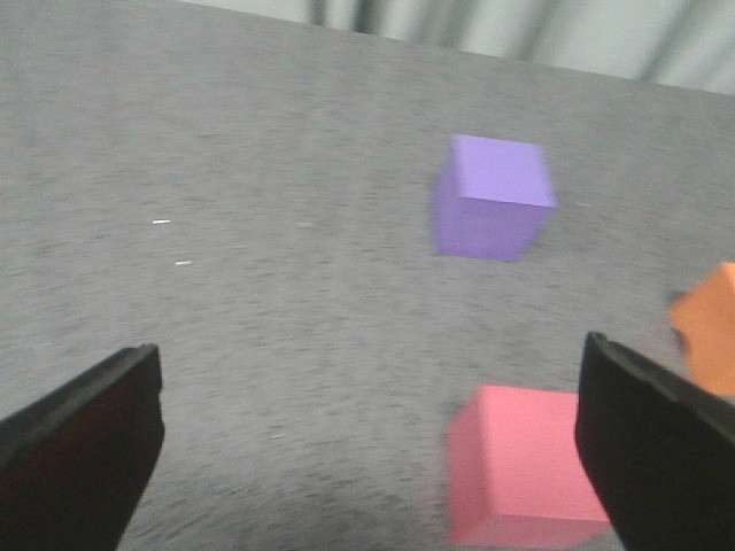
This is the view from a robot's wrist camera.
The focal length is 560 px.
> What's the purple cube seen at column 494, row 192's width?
8.9 cm
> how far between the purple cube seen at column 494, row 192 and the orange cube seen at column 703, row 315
16.0 cm
